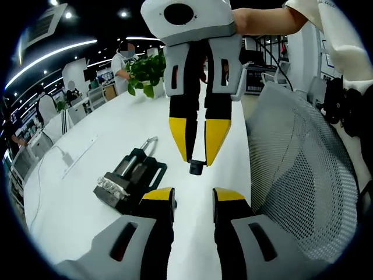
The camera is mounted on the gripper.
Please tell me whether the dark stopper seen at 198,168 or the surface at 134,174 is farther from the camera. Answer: The surface at 134,174.
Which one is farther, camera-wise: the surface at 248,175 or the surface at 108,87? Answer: The surface at 108,87.
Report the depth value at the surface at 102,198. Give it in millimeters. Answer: 163 millimetres.
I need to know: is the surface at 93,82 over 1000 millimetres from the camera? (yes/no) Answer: Yes.
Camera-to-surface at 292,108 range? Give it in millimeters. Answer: 200 millimetres.
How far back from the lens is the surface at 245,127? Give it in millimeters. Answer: 365 millimetres.
